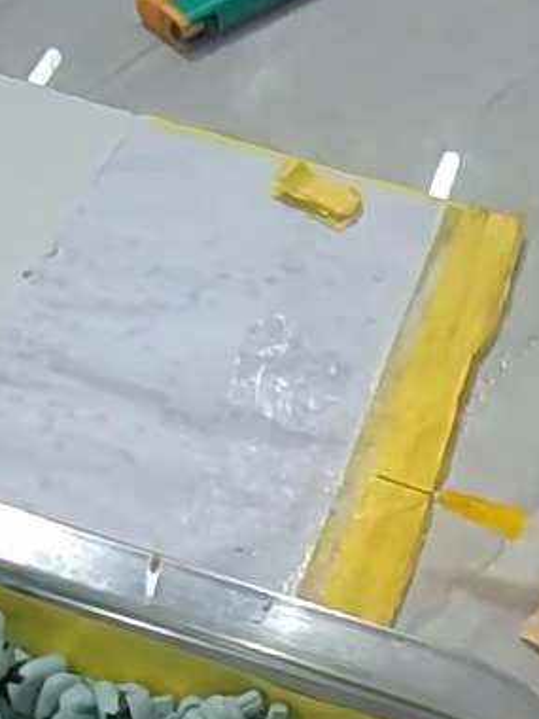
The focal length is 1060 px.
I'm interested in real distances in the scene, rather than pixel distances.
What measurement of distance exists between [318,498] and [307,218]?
3.26 inches

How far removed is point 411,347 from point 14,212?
4.20 inches

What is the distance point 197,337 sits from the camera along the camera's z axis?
253 millimetres

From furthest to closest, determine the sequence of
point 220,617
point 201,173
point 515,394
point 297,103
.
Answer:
point 297,103 → point 201,173 → point 515,394 → point 220,617

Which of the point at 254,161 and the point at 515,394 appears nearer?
the point at 515,394

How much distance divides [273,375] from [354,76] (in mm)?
119

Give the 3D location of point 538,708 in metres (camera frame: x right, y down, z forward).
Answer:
(0.048, 0.062, 0.185)

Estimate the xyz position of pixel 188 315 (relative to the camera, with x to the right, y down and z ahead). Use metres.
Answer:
(-0.020, -0.010, 0.257)

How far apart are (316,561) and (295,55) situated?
6.74 inches

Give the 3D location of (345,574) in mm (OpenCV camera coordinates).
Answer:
(16, 45, 218)

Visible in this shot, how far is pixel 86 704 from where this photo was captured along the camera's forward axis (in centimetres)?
18.9

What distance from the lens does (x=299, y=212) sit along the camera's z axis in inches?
11.01

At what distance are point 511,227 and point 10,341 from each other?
0.430ft

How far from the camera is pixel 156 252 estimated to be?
269 millimetres

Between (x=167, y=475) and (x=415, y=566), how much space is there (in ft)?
0.187

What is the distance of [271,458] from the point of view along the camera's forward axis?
23.3 cm

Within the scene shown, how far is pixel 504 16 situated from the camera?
0.343 meters

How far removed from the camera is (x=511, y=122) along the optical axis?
313 millimetres

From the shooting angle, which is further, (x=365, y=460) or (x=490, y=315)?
(x=490, y=315)

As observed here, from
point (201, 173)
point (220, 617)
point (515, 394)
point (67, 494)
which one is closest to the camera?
point (220, 617)

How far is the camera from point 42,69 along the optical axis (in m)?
0.314

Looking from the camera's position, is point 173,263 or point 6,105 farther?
point 6,105

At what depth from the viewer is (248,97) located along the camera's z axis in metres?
0.316
